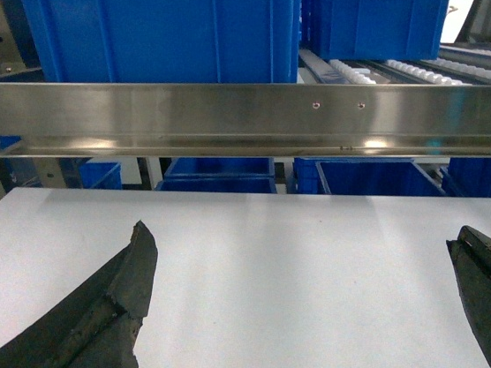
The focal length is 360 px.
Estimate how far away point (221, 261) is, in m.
0.442
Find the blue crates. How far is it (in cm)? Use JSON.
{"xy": [161, 19], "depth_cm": 42.6}
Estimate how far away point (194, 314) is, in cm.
37.8
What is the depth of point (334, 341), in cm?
35.5
